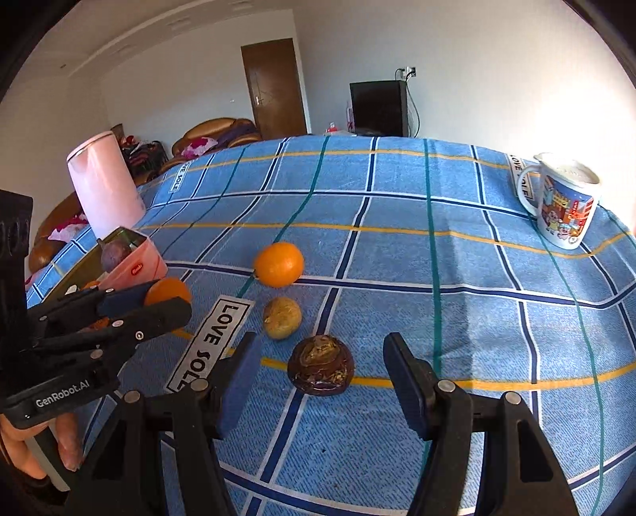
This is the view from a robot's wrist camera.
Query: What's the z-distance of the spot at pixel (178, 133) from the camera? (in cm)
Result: 310.4 cm.
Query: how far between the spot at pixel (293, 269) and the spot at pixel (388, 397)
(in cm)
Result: 11.5 cm.
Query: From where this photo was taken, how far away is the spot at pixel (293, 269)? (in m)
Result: 0.189 m.
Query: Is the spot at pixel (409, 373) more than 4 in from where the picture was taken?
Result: No.
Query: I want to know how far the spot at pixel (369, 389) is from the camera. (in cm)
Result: 12.7 cm.
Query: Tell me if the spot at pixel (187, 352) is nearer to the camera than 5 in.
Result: No.
